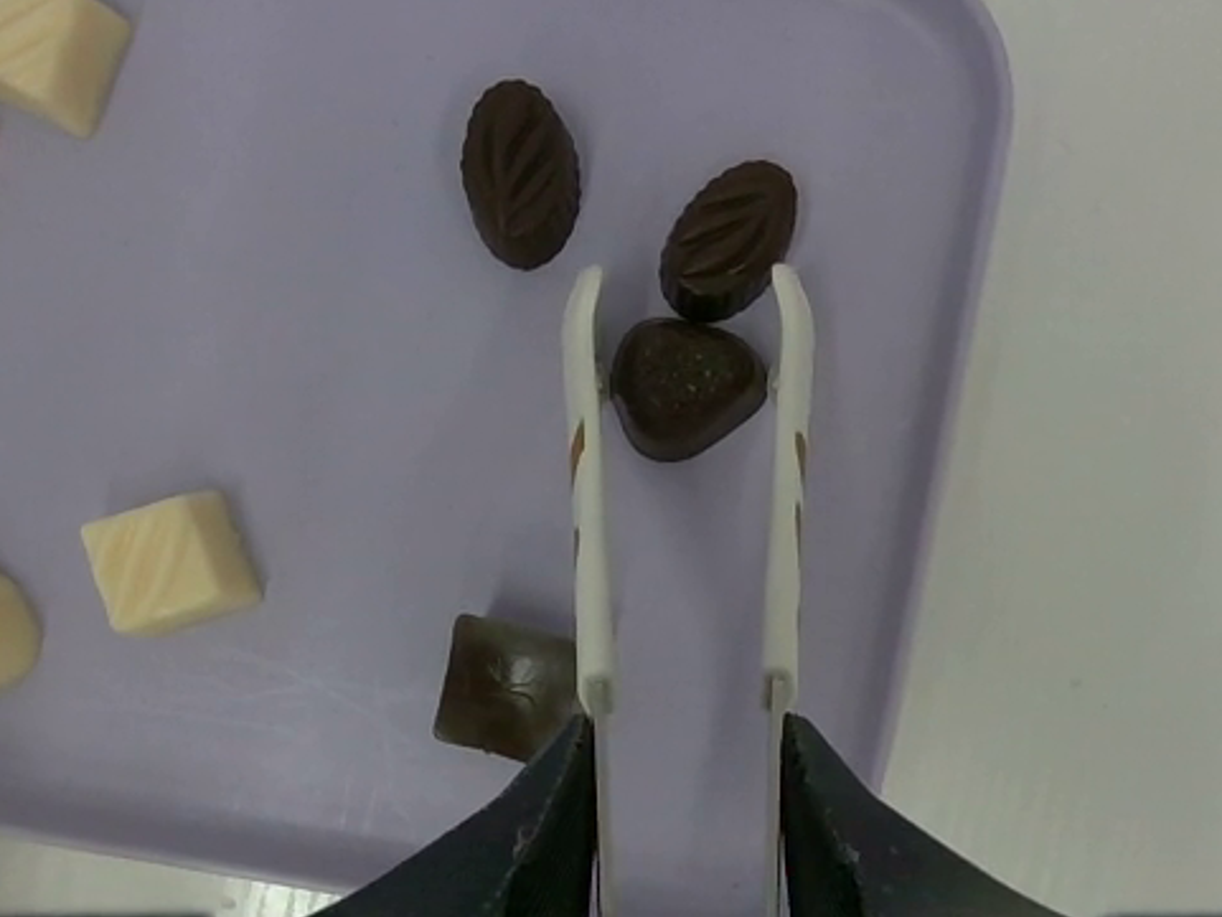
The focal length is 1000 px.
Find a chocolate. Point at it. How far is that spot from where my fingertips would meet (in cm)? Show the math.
Where the fingertips would meet: pixel (686, 738), depth: about 14.9 cm
Chocolate: pixel (519, 163), depth: about 20.3 cm
Forward = object depth - fingertip depth = 20.3 - 14.9 = 5.4 cm
Right of the fingertips: about -3.5 cm
Down from the fingertips: about -11.0 cm
Straight-line distance = sqrt(forward^2 + right^2 + down^2) = sqrt(5.4^2 + (-3.5)^2 + (-11.0)^2) = 12.7 cm
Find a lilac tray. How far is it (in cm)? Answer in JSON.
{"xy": [237, 293], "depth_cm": 21.5}
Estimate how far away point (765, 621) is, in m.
0.22
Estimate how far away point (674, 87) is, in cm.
21.9
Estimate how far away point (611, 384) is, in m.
0.21
